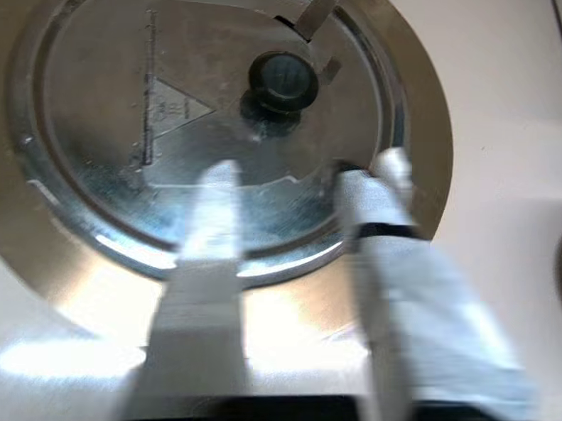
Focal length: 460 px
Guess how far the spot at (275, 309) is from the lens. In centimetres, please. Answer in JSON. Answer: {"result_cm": 25.3}
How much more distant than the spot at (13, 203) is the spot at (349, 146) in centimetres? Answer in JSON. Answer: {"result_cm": 5.1}
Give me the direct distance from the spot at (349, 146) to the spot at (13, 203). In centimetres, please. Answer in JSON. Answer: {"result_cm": 19.9}
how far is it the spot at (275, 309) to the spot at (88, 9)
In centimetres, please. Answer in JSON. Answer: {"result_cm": 21.6}
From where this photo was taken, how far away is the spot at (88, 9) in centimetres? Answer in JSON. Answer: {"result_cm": 27.5}
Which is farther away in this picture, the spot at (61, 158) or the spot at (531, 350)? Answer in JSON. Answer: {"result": "spot at (531, 350)"}
